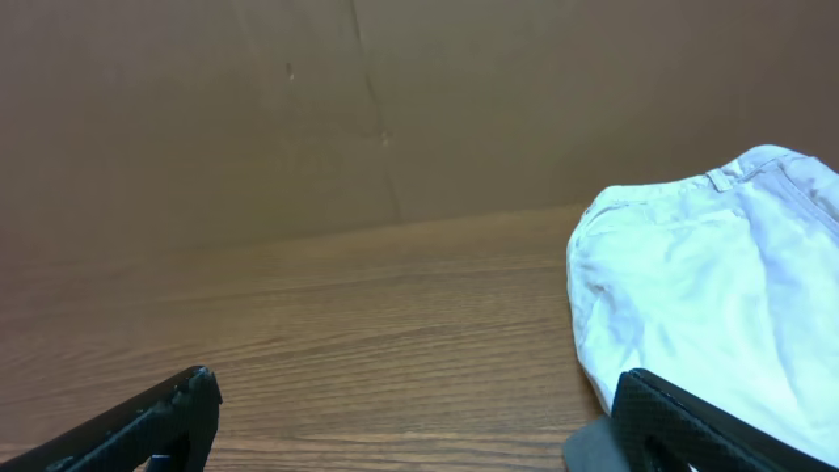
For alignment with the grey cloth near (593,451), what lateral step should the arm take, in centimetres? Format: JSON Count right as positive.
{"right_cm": 10.5}
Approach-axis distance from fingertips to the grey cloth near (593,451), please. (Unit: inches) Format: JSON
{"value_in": 4.1}
